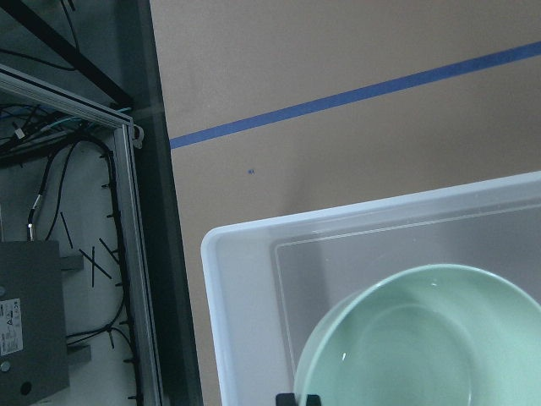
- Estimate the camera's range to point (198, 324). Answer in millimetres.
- approx. 358 millimetres
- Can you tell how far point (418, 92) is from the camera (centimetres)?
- approx. 31.0 centimetres
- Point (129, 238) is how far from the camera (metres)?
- approx. 1.192 metres
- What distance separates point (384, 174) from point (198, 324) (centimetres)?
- approx. 21.0 centimetres
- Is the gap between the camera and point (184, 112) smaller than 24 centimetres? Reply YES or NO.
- NO
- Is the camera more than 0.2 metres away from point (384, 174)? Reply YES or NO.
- YES
